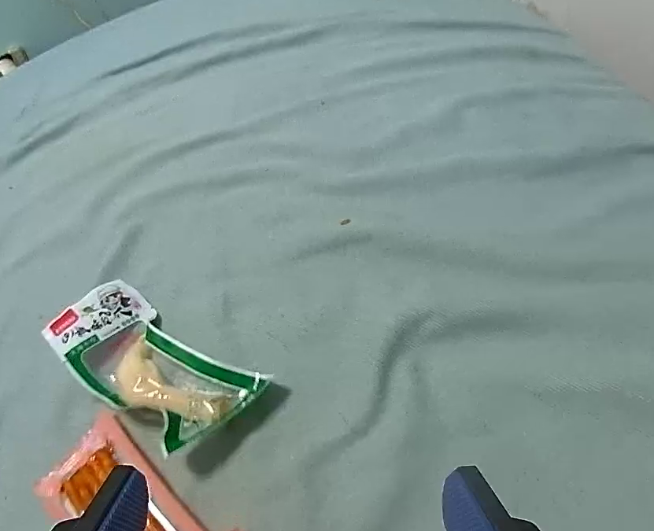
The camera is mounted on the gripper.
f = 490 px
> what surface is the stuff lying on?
A wrinkled grey-green fabric sheet
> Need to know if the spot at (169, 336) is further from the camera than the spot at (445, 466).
yes
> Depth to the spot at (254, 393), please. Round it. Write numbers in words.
twenty-one centimetres
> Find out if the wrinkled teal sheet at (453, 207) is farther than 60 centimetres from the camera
no
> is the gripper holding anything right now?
No, the jaws are open with nothing held between them.
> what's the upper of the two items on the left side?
It's a sealed snack packet with a green border and a clear window showing a pale tan piece of food, possibly a chicken foot.
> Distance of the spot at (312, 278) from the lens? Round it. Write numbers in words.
twenty-five centimetres
